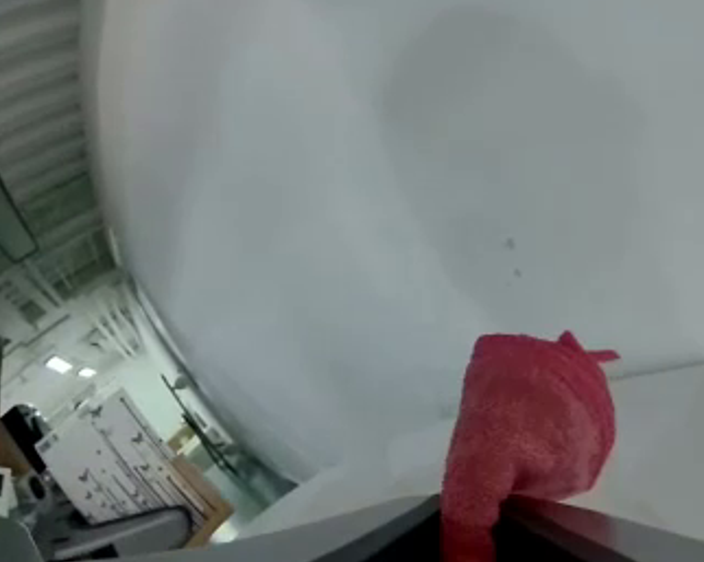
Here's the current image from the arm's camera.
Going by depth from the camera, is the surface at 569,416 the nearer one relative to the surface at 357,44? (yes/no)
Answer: Yes.
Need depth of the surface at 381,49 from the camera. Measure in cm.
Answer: 27.1
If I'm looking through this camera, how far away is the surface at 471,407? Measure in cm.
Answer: 9.9
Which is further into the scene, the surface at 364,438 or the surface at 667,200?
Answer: surface at 364,438
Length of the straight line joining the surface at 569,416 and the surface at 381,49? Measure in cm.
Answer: 31.3
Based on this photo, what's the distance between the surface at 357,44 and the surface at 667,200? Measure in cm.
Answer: 28.9
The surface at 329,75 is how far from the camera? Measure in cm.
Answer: 32.5
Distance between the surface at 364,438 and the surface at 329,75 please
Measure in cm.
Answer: 69.6
